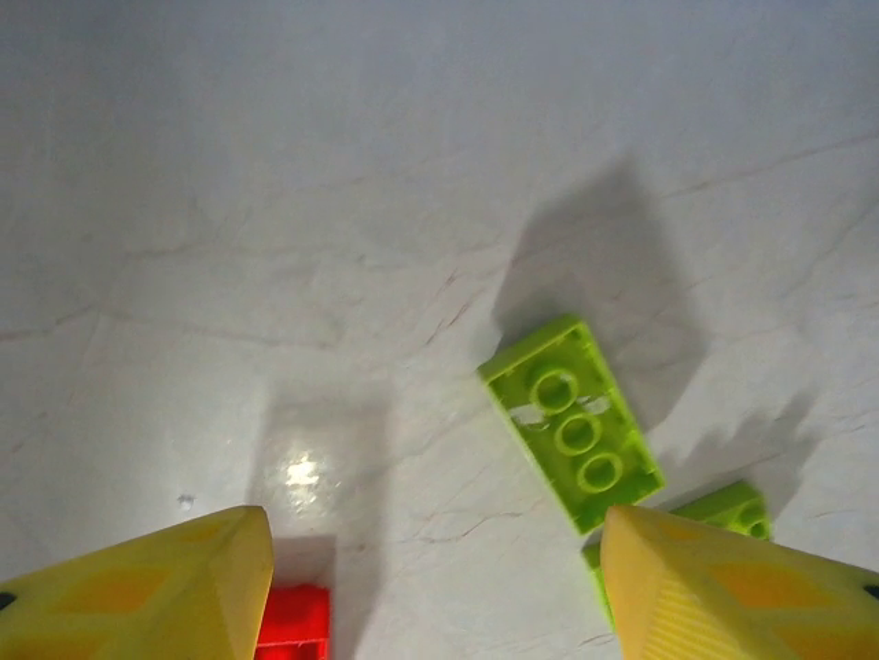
Getting the loose red brick at (293,622) to the upturned lime brick at (570,420) means moving it which way on screen, right or left?
=> right
Looking at this image, if the gripper moves 3 centimetres forward, will the fingertips travel beyond the upturned lime brick at (570,420)? Yes or no?
=> no
The upturned lime brick at (570,420) stays where it is. Does the loose red brick at (293,622) need to move up or down in the image to get there?
=> up
